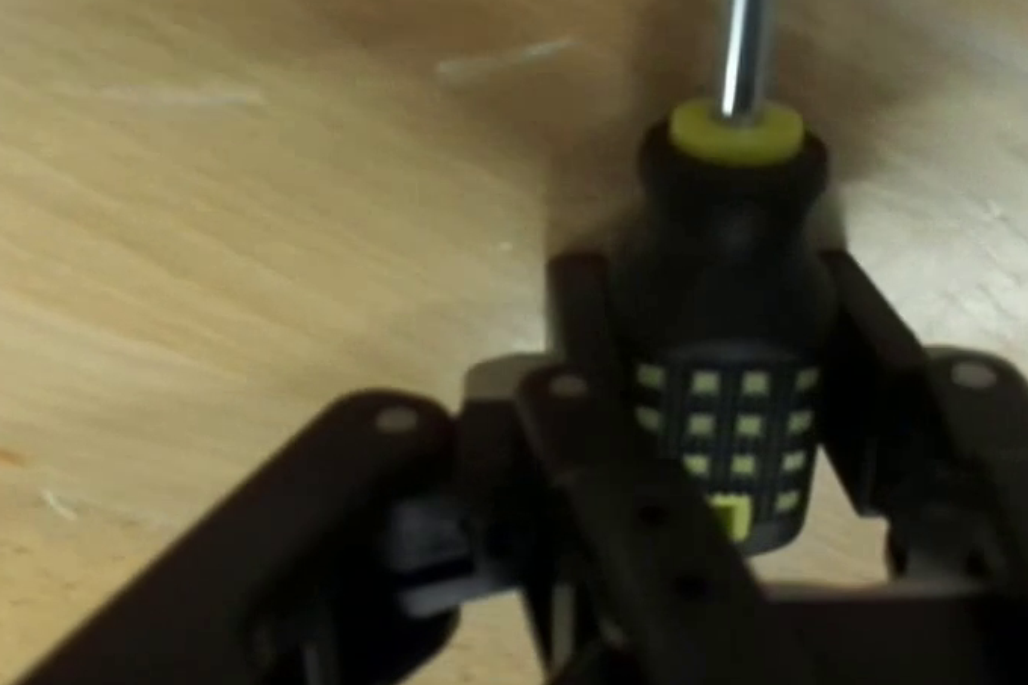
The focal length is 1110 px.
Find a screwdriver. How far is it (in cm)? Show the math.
Pixel: (721, 285)
Endpoints: (638, 165), (825, 156)
Size in the image = √((825 − 638)² + (165 − 156)²) = 187 px
Physical size ≈ 2.4 cm
Distance = focal length × physical size ÷ size in the image = 1110 × 2.4 ÷ 187 = 14.2 cm
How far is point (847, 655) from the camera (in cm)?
8.7
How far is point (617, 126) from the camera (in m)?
0.155
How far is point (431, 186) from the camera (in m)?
0.161
